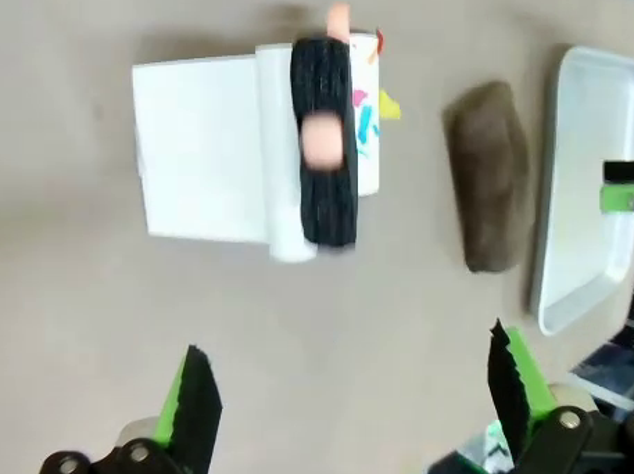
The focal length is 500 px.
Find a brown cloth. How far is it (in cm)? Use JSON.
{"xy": [486, 135], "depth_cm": 43.8}
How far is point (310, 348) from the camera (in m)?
0.40
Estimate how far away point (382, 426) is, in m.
0.48
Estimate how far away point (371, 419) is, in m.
0.47
